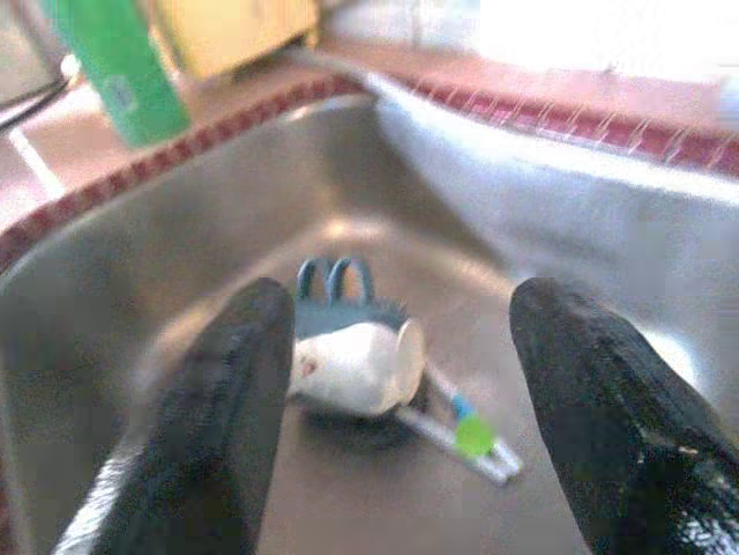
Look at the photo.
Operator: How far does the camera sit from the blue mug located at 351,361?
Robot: 28 centimetres
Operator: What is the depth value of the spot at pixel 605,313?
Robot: 8 centimetres
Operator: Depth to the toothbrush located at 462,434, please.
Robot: 31 centimetres
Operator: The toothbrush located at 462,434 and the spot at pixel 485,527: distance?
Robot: 6 centimetres
